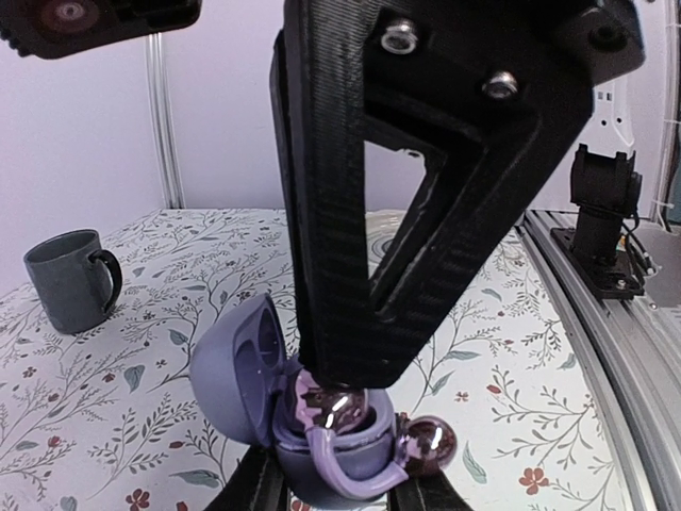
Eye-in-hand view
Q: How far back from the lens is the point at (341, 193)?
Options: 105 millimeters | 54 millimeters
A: 54 millimeters
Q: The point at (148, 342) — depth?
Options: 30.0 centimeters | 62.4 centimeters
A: 30.0 centimeters
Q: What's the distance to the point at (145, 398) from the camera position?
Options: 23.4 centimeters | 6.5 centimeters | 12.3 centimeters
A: 23.4 centimeters
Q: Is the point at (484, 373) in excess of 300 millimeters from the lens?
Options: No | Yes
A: No
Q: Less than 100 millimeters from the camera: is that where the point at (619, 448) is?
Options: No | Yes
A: No
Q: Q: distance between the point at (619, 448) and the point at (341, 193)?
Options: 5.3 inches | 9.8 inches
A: 9.8 inches
